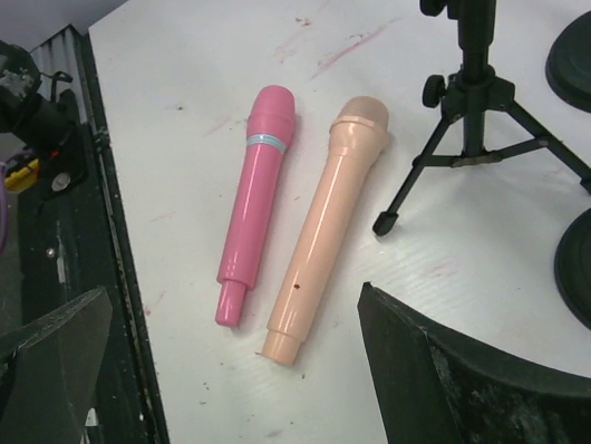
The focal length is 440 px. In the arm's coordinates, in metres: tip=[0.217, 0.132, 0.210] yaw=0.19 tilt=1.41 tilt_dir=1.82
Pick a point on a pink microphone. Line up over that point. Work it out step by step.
Pink microphone: pixel (272, 121)
Where the gripper would land: (349, 399)
Gap right in the image: about -0.033 m
Gap up in the image: about 0.245 m
Image right, in the arm's axes = (cos(yaw), sin(yaw)) = (cos(0.19), sin(0.19)) = (0.982, 0.189)
Image up, in the arm's axes = (-sin(yaw), cos(yaw)) = (-0.189, 0.982)
Move = gap right * image right + gap up * image up = -0.033 * (0.982, 0.189) + 0.245 * (-0.189, 0.982) = (-0.079, 0.234) m
Target = tip + move = (0.217, 0.132) + (-0.079, 0.234) = (0.138, 0.366) m
Length of the move = sqrt((-0.079)^2 + 0.234^2) = 0.247 m
Lined up to begin with (within 0.02 m)? 0.247 >= 0.02, so no
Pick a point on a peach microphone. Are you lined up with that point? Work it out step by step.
Peach microphone: pixel (358, 129)
Where the gripper would land: (349, 399)
Gap right in the image: about 0.041 m
Gap up in the image: about 0.200 m
Image right, in the arm's axes = (cos(yaw), sin(yaw)) = (cos(0.19), sin(0.19)) = (0.982, 0.189)
Image up, in the arm's axes = (-sin(yaw), cos(yaw)) = (-0.189, 0.982)
Move = gap right * image right + gap up * image up = 0.041 * (0.982, 0.189) + 0.200 * (-0.189, 0.982) = (0.002, 0.204) m
Target = tip + move = (0.217, 0.132) + (0.002, 0.204) = (0.219, 0.336) m
Length of the move = sqrt(0.002^2 + 0.204^2) = 0.204 m
Lined up (within 0.02 m)? 0.204 >= 0.02, so no
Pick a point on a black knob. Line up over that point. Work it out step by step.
Black knob: pixel (435, 88)
Where the gripper would land: (349, 399)
Gap right in the image: about 0.098 m
Gap up in the image: about 0.177 m
Image right, in the arm's axes = (cos(yaw), sin(yaw)) = (cos(0.19), sin(0.19)) = (0.982, 0.189)
Image up, in the arm's axes = (-sin(yaw), cos(yaw)) = (-0.189, 0.982)
Move = gap right * image right + gap up * image up = 0.098 * (0.982, 0.189) + 0.177 * (-0.189, 0.982) = (0.063, 0.192) m
Target = tip + move = (0.217, 0.132) + (0.063, 0.192) = (0.280, 0.324) m
Length of the move = sqrt(0.063^2 + 0.192^2) = 0.202 m
Lined up to begin with (within 0.02 m)? 0.202 >= 0.02, so no
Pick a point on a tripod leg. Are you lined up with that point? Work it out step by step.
Tripod leg: pixel (386, 221)
Where the gripper would land: (349, 399)
Gap right in the image: about 0.049 m
Gap up in the image: about 0.126 m
Image right, in the arm's axes = (cos(yaw), sin(yaw)) = (cos(0.19), sin(0.19)) = (0.982, 0.189)
Image up, in the arm's axes = (-sin(yaw), cos(yaw)) = (-0.189, 0.982)
Move = gap right * image right + gap up * image up = 0.049 * (0.982, 0.189) + 0.126 * (-0.189, 0.982) = (0.024, 0.133) m
Target = tip + move = (0.217, 0.132) + (0.024, 0.133) = (0.241, 0.265) m
Length of the move = sqrt(0.024^2 + 0.133^2) = 0.135 m
Lined up (within 0.02 m)? 0.135 >= 0.02, so no
